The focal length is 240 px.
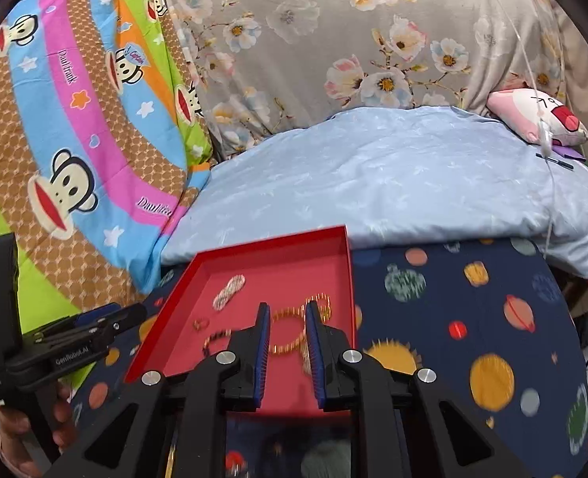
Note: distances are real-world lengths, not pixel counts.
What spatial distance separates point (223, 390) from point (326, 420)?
15.6cm

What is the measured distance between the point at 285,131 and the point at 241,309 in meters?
0.96

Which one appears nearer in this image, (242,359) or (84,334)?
(242,359)

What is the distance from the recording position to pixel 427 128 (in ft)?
2.29

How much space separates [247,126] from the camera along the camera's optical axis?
106.5 cm

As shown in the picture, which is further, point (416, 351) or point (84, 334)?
point (416, 351)

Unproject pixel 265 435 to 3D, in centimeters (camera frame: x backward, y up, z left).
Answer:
(-16.3, -17.1, 2.4)

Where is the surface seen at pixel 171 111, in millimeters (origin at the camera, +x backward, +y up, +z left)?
(-724, 471, 441)

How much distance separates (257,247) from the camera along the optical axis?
1.174 ft

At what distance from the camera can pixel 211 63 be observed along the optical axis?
2.771 ft

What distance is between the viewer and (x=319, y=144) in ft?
2.68

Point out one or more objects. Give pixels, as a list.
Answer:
- pink plush toy (537, 111)

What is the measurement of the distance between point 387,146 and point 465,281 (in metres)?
0.49

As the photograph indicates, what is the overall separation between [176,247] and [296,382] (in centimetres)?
36.6

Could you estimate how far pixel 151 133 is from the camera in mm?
641

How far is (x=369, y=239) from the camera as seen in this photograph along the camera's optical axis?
32.7cm

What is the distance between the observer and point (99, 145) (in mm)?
471

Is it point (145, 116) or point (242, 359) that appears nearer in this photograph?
point (242, 359)
